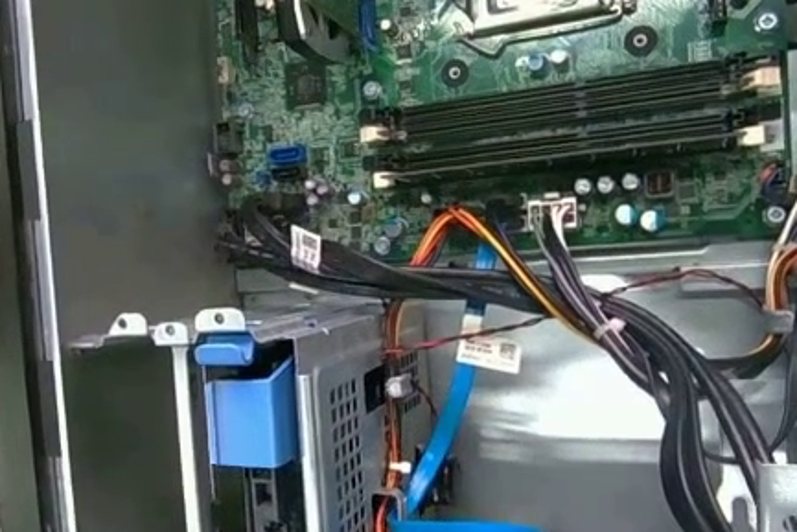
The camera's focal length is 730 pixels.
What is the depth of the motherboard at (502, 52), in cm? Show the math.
Real span ≈ 24.6 cm
Edges: (218, 52), (785, 52)
Apparent span = 785 - 218 = 567 px
Depth = focal length · real span / apparent span = 730 · 24.6 / 567 = 31.7 cm
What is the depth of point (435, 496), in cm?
31.2
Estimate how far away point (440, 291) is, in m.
0.276
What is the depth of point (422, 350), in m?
0.336
